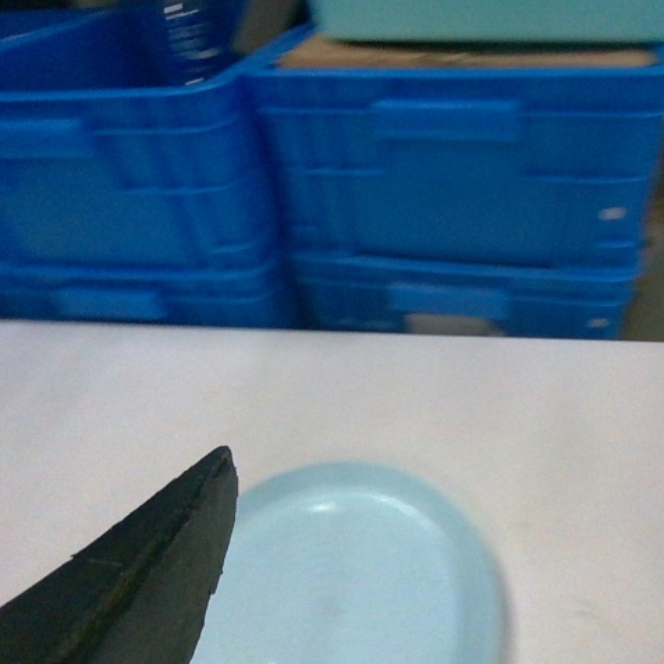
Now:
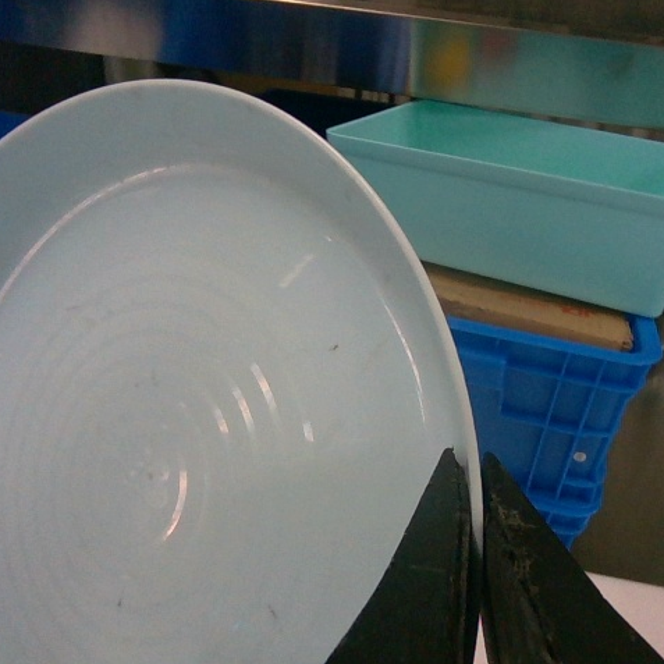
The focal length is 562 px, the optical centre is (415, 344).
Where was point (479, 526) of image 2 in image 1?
on the gripper
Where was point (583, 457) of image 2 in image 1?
[614, 213]
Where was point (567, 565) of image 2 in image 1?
on the gripper
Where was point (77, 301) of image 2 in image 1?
out of view
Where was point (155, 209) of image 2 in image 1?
out of view
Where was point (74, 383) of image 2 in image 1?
out of view
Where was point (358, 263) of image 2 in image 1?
out of view
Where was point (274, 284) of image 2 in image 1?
out of view
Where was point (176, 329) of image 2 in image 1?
out of view
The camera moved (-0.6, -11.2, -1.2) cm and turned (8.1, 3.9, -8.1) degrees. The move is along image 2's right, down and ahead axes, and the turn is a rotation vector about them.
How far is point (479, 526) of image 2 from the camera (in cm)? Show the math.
In image 1: it moves with the camera, so can't triangulate
Depth ≈ 8.4 cm
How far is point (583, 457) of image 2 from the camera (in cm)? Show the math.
In image 1: (614, 213)
Lens distortion: small
Corrected for the turn = (614, 213) rotated by (-8.1, -3.9, 8.1) degrees = (579, 322)
Parallax in y = 322 - 457 = -135 px
Pixels from centre = 322 - 344 = -22 px
Depth = (focal length × move down - pixels from centre × move ahead) / parallax = (562 × (-11.2) - (-22) × (-1.2)) / (-135) = (-6294.4 - 26.4) / (-135) = -6320.8 / (-135) = 46.8 cm
